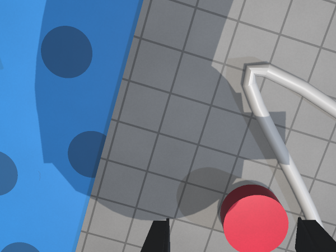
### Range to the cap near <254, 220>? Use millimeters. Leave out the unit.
189

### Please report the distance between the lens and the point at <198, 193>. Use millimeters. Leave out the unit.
203

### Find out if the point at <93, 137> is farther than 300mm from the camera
No

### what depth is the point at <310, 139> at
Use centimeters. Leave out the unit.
19.6

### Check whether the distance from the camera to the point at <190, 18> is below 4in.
No

